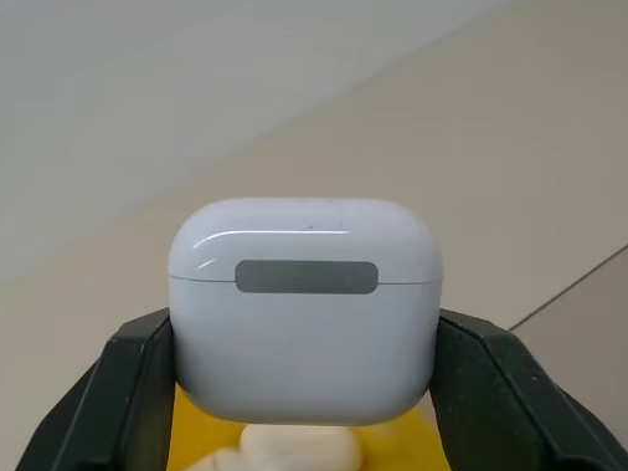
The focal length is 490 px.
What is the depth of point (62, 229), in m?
0.478
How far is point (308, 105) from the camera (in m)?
0.534
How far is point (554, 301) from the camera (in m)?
0.265
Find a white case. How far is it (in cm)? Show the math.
Location: (307, 298)
Edges: (170, 311), (438, 311)
Size in pixels = 438 − 170 = 268 px
Physical size ≈ 4.7 cm
Depth = focal length × physical size ÷ size in pixels = 490 × 4.7 ÷ 268 = 8.6 cm
